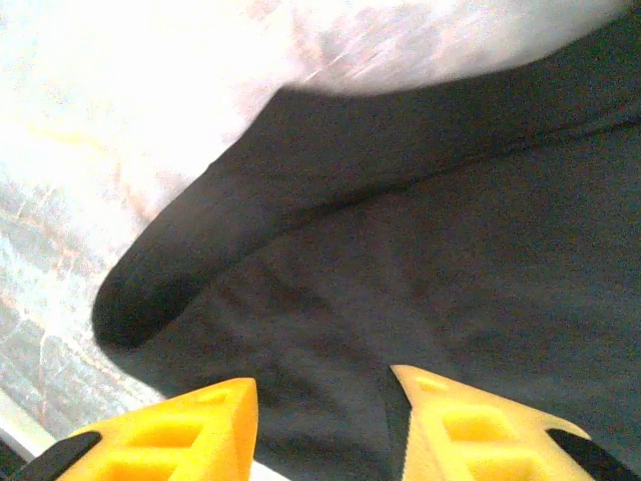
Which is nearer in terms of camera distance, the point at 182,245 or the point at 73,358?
the point at 182,245

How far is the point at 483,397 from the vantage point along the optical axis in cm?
7.4

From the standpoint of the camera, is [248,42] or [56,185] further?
[56,185]

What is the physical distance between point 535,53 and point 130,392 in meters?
0.180

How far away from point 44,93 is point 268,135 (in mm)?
68

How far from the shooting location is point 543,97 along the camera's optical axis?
9.6 cm

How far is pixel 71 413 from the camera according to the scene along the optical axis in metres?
0.171

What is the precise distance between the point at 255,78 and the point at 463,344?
0.313 feet

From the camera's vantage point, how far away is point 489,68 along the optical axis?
0.096 m

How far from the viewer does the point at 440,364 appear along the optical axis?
12.0 centimetres

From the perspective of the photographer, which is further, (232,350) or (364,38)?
(232,350)

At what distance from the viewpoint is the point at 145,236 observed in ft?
0.408

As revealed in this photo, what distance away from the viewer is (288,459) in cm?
15.0

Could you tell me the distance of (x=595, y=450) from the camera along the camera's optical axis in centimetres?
5.7

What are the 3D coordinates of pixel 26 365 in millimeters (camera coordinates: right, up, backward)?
(-120, -51, -162)

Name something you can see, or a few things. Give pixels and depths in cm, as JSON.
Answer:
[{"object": "shirt", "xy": [422, 250], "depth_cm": 11.0}, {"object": "mottled grey worktop", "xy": [46, 336], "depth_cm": 15.4}]

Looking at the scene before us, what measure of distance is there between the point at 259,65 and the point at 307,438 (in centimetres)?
12.8

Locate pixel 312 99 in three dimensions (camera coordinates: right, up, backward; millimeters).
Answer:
(-1, 38, -104)
